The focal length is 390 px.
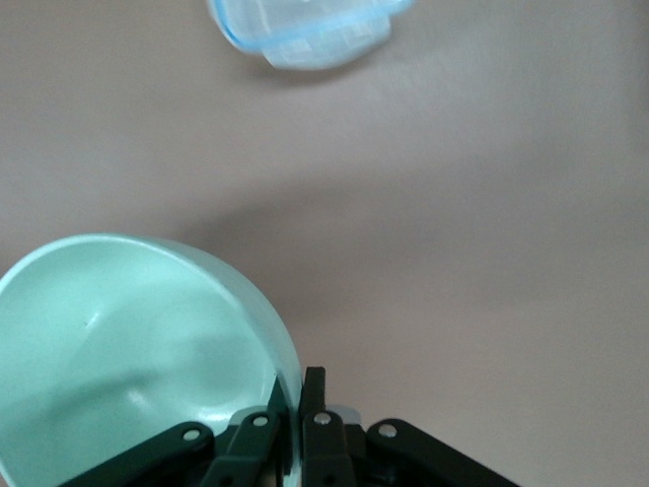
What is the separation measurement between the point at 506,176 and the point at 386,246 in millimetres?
114

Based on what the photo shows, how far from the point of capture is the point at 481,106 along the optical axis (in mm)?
311

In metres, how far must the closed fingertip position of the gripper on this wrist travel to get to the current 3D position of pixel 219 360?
0.06

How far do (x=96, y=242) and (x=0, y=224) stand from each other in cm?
30.8

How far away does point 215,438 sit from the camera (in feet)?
0.38

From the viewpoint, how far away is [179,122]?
0.33 m

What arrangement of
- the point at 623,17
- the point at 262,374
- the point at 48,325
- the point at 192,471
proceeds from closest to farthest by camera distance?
the point at 192,471
the point at 48,325
the point at 262,374
the point at 623,17

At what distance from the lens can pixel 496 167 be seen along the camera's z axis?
322 mm

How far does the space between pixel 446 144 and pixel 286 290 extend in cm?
18.9

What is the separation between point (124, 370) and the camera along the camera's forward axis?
0.639ft

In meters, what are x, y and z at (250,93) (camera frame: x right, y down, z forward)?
(-0.063, -0.125, 0.322)

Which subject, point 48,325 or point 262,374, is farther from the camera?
point 262,374

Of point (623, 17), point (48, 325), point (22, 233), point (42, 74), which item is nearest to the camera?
point (48, 325)

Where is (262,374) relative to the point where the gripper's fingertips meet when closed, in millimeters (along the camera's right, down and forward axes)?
(-22, 6, 35)

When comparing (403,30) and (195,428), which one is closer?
(195,428)

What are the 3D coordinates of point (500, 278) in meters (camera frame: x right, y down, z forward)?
(0.153, 0.029, 0.345)

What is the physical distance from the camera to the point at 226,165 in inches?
13.34

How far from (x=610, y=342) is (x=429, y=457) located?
1.134ft

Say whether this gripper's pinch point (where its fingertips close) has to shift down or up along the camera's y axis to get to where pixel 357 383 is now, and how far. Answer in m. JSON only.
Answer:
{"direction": "down", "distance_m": 0.074}

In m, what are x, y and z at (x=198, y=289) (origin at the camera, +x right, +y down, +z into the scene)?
(-0.064, 0.022, 0.194)

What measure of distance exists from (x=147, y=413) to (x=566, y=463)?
398mm

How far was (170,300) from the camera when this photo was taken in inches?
7.67

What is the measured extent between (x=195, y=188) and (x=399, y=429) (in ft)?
0.96

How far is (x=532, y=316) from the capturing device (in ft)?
1.15

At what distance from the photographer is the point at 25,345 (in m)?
0.16

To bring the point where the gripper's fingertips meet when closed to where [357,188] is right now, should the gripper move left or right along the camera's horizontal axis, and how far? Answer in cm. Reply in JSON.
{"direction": "right", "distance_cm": 3.7}
